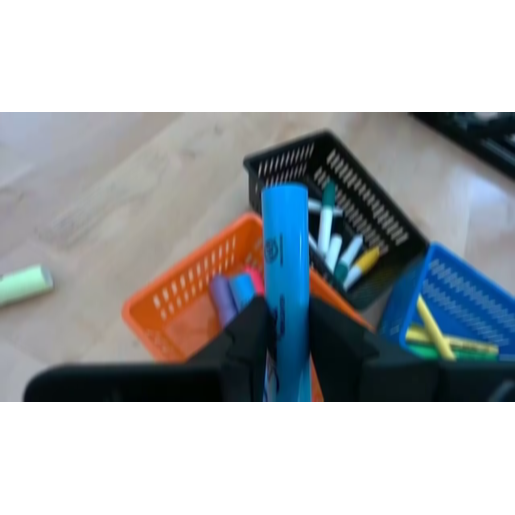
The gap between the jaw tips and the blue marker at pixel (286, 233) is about 3.4 cm.
